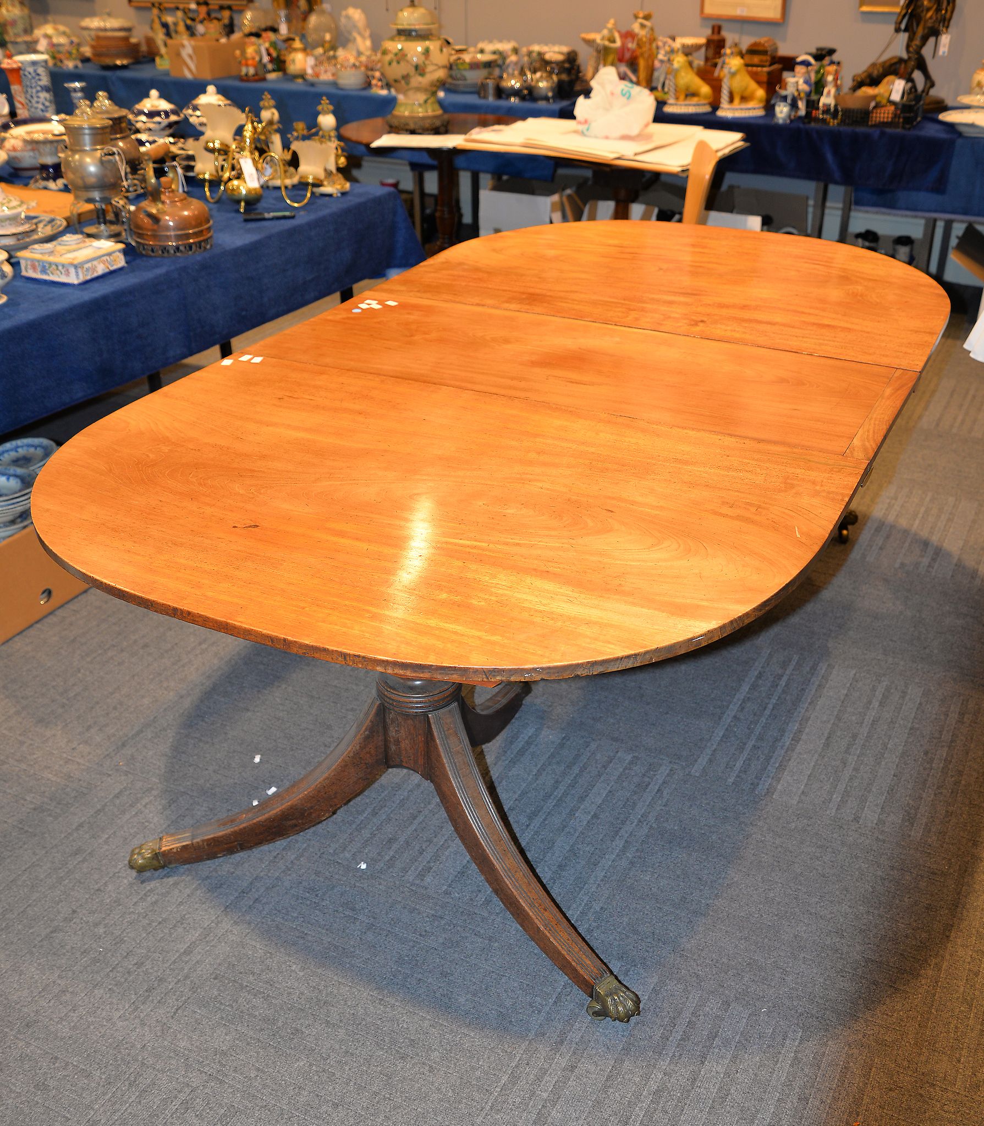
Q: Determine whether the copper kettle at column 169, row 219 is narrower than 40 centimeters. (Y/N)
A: Y
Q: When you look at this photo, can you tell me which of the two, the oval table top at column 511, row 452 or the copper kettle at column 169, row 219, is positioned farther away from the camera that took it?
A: The copper kettle is further.
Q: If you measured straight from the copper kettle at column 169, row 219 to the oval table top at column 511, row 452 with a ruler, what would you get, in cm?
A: Somewhere around 138.2 centimeters.
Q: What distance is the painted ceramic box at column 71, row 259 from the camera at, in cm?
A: 327.7 centimeters.
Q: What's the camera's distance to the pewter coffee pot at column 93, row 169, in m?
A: The depth is 3.459 meters.
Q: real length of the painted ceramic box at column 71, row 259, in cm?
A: Around 21.7 centimeters long.
